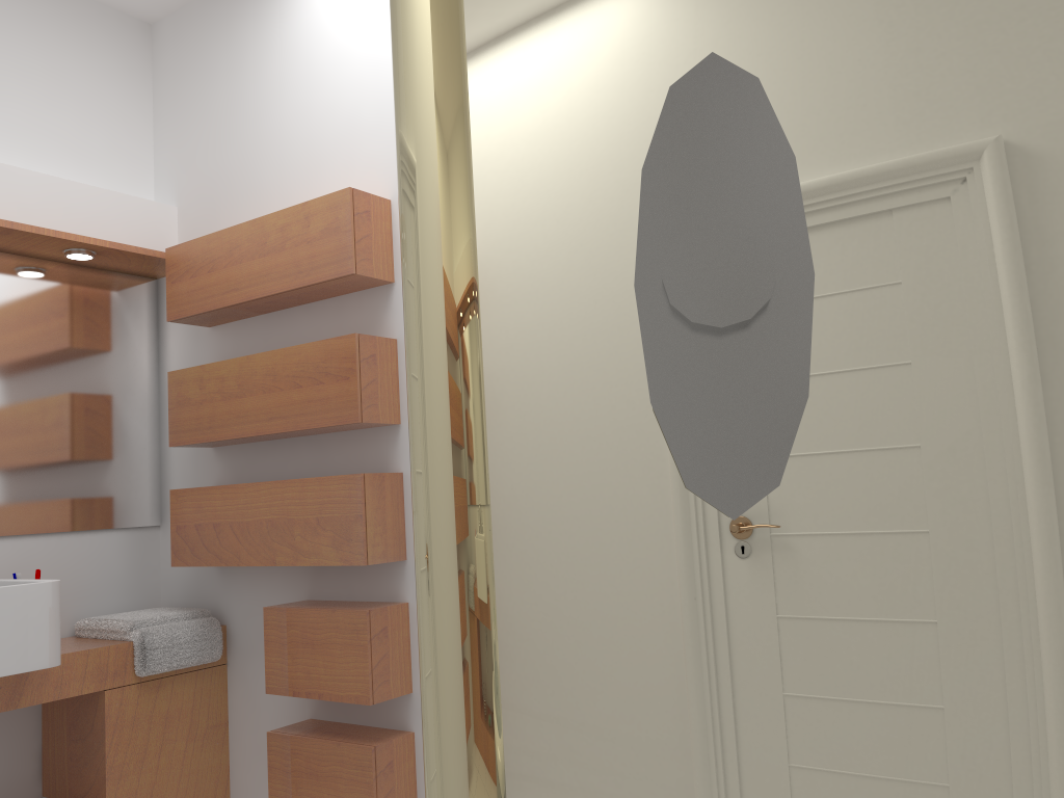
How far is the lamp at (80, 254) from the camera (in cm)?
294.3
